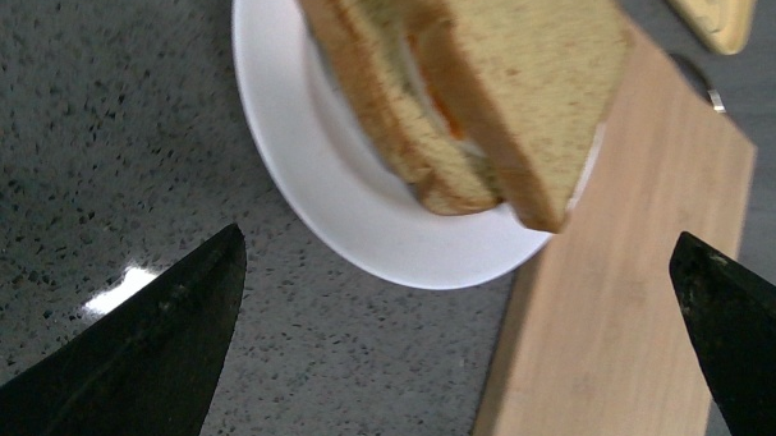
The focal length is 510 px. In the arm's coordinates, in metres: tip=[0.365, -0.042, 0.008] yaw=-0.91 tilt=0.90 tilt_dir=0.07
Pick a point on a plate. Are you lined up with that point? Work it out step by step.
Plate: at (275, 102)
Spot straight below the gripper: (254, 253)
Offset right in the image: about -0.009 m, after correcting for the viewing angle (in raw pixels, the point is right of the landing spot)
Offset up in the image: about 0.049 m
Image right, in the arm's axes = (cos(yaw), sin(yaw)) = (cos(-0.91), sin(-0.91)) = (0.614, -0.790)
Image up, in the arm's axes = (-sin(yaw), cos(yaw)) = (0.790, 0.614)
Move = offset right * image right + offset up * image up = -0.009 * (0.614, -0.790) + 0.049 * (0.790, 0.614) = (0.033, 0.037) m
Target = tip + move = (0.365, -0.042) + (0.033, 0.037) = (0.398, -0.005) m
Distance to move = sqrt(0.033^2 + 0.037^2) = 0.050 m
Lined up (within 0.02 m)? 0.050 >= 0.02, so no
